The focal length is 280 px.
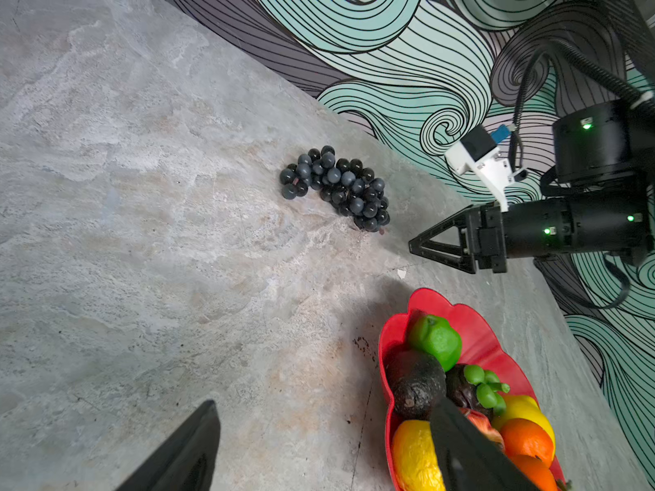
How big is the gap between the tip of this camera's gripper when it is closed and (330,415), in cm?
16.8

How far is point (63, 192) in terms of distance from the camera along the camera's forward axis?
21.1 cm

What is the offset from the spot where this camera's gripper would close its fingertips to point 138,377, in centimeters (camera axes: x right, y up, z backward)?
(-12.4, -2.9, -8.7)

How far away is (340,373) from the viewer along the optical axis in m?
0.263

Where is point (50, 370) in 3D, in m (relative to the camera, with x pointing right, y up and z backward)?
(-0.164, -0.069, -0.159)

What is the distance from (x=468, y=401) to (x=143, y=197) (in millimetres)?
357

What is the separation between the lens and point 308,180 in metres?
0.361

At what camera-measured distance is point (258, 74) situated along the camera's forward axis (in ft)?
1.472

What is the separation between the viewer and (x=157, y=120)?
294mm

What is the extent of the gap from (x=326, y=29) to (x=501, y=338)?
566 millimetres

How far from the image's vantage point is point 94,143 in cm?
24.4

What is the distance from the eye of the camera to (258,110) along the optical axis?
0.402 meters

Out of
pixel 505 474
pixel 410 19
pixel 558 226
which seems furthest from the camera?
pixel 410 19

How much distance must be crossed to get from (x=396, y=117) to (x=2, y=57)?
0.555 meters

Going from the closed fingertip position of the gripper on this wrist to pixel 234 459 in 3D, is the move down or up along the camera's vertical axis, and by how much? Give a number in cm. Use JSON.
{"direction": "down", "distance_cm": 8.5}

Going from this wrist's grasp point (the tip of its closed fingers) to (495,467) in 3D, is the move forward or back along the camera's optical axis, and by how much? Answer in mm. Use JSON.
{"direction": "back", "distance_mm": 30}

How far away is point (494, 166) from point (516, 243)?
3.15 inches

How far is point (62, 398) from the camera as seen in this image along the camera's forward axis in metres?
0.157

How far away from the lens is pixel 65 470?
14.4 cm

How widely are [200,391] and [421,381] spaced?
0.173 m

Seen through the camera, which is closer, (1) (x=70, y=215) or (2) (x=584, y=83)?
(1) (x=70, y=215)

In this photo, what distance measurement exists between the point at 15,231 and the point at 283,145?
286mm

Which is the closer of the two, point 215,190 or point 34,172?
point 34,172

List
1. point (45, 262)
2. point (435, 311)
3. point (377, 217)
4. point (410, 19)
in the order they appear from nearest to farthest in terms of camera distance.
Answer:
point (45, 262)
point (435, 311)
point (377, 217)
point (410, 19)

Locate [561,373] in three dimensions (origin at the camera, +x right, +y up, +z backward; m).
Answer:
(0.446, -0.228, -0.521)

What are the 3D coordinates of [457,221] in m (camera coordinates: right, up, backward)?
(0.140, 0.024, -0.299)
